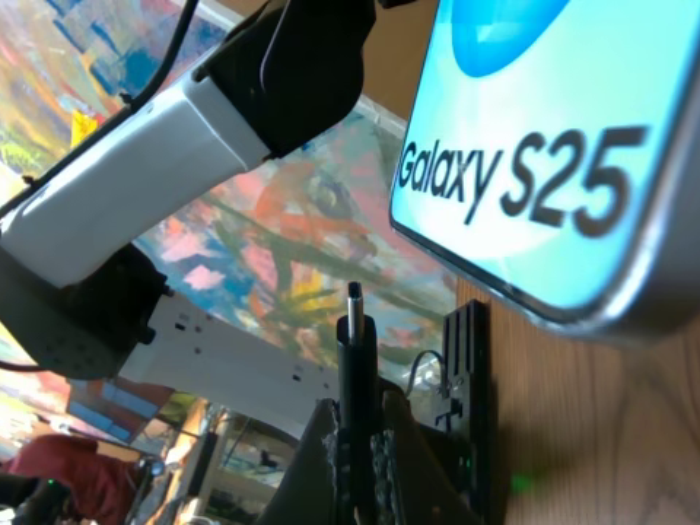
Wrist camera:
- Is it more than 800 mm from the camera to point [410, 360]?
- Yes
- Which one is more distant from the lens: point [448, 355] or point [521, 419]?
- Point [448, 355]
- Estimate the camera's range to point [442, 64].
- Approx. 81 mm
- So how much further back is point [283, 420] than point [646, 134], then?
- Approx. 362 mm
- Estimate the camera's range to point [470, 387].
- Approx. 522 mm
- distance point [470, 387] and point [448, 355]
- Approx. 73 mm
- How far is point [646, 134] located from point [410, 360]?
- Approx. 1493 mm
